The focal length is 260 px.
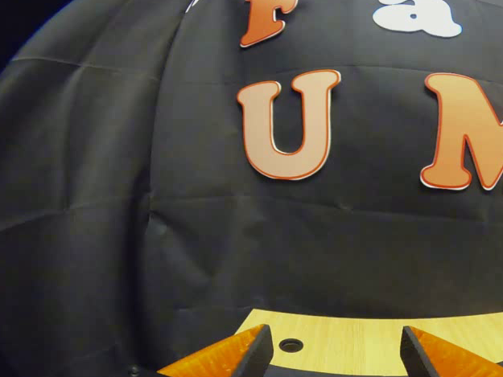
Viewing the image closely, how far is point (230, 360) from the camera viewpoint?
9.3 centimetres

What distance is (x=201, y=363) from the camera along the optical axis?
90 mm

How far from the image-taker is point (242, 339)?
0.380 feet

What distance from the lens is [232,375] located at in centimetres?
7.9

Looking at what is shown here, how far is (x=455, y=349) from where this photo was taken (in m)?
0.07

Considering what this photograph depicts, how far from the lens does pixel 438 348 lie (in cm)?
7.3

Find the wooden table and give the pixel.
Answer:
[341,348]

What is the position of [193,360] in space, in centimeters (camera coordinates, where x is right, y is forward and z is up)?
(-3.5, 9.2, -8.4)

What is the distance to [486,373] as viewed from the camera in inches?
1.59

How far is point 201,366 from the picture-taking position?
0.09 m
